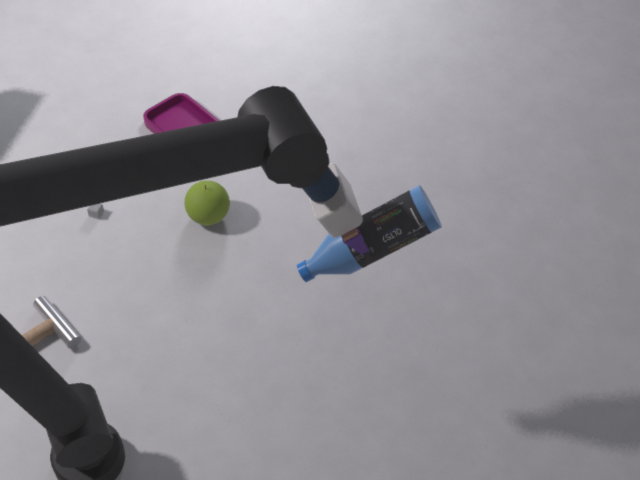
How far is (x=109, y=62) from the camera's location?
2023 mm

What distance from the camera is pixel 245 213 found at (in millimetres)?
1762

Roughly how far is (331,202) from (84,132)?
2.788ft

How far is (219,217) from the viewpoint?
5.596ft

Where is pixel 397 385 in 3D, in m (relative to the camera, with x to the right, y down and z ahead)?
(0.128, 0.241, 1.536)

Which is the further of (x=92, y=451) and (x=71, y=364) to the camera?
(x=71, y=364)

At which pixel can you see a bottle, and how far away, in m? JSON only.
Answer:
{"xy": [377, 235], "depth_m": 1.288}

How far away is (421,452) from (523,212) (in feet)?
1.811

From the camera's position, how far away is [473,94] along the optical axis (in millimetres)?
1986

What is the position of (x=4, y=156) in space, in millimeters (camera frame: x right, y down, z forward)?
(-625, -166, 1840)

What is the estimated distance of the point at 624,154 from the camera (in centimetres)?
188.4

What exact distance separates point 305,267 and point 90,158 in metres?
0.422

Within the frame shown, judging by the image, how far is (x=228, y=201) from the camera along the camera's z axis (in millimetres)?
1715

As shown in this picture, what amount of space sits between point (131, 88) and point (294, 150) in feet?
3.161

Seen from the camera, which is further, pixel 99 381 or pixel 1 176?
pixel 99 381

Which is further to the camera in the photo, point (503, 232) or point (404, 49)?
point (404, 49)

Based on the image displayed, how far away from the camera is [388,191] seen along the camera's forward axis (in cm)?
180.6

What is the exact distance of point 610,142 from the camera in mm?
1905
